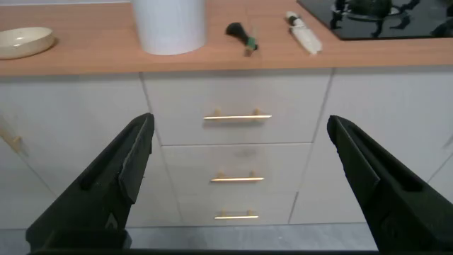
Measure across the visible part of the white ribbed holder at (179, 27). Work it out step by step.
Physical size ≈ 13.4 cm
Opposite edges: (136, 27), (205, 27)
Size in pixels = 205 - 136 = 69 px
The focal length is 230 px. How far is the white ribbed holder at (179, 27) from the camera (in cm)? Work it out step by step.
Depth = focal length × physical size / size in pixels = 230 × 13.4 / 69 = 44.7 cm
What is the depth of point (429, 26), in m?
0.51
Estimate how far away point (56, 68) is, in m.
0.45
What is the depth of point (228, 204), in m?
0.79
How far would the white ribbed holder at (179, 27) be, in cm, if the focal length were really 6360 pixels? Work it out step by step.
Depth = focal length × physical size / size in pixels = 6360 × 13.4 / 69 = 1235.1 cm
